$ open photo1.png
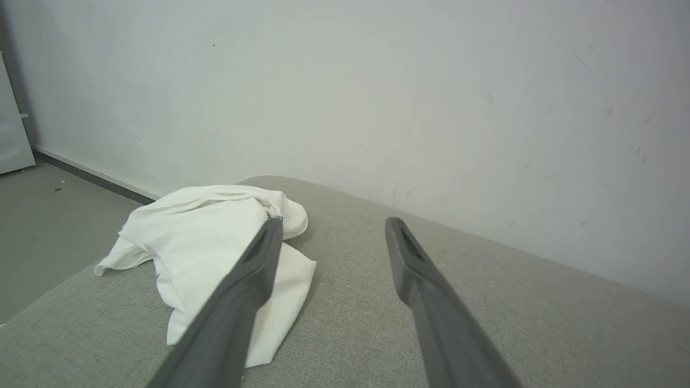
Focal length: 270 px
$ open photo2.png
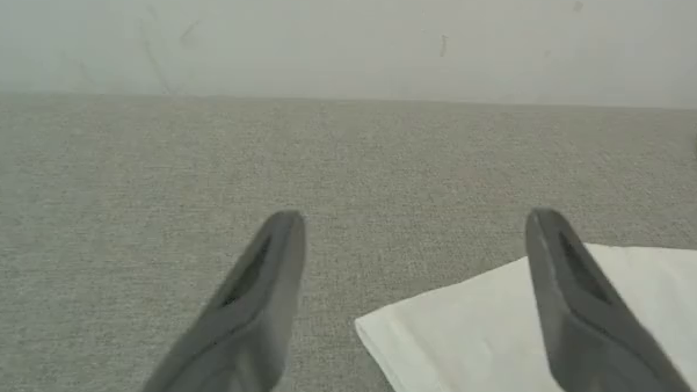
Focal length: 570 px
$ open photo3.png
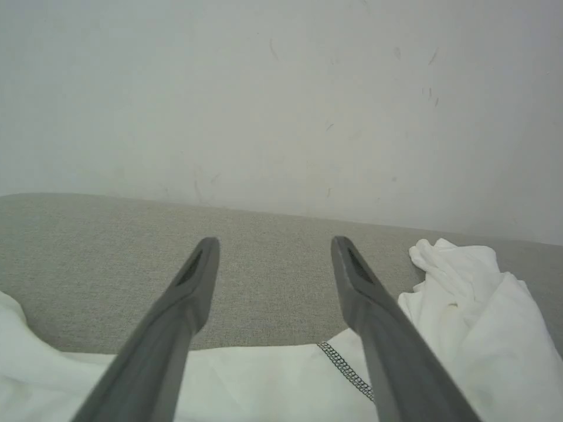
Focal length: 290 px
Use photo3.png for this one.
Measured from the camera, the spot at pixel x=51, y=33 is 0.433 m away.
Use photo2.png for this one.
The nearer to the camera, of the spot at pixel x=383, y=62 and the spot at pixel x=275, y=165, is the spot at pixel x=275, y=165.
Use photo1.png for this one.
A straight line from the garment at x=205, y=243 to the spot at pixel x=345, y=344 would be 0.154 m long.
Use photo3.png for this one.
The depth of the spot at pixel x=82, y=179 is 0.557 m.
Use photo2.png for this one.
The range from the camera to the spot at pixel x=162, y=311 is 0.235 m.
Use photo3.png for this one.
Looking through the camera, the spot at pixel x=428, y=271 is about 0.316 m away.
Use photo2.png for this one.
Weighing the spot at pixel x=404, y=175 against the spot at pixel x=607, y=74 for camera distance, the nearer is the spot at pixel x=404, y=175.
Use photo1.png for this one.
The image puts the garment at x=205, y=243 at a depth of 0.241 m.
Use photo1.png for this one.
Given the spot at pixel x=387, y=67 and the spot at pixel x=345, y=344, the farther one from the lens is the spot at pixel x=387, y=67.
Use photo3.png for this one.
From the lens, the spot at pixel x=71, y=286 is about 0.256 m away.
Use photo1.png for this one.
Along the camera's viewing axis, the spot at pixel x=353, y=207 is 0.459 m out.
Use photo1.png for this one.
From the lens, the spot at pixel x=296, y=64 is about 0.605 m away.
